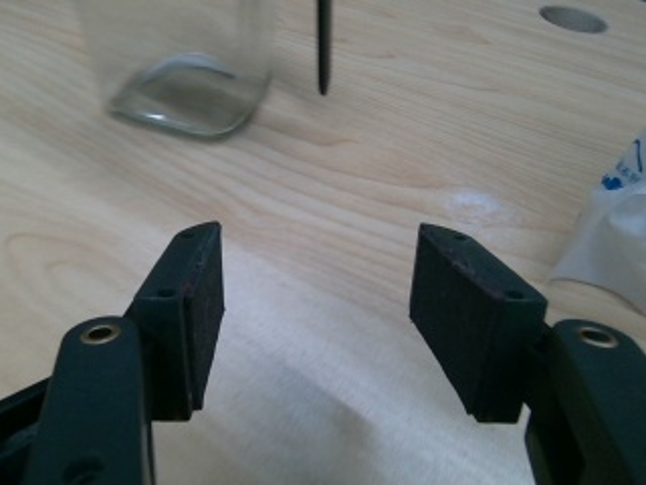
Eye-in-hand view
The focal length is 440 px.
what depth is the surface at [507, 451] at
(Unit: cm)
12.6

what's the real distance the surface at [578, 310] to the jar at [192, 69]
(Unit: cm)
20.7

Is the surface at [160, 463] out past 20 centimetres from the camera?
no

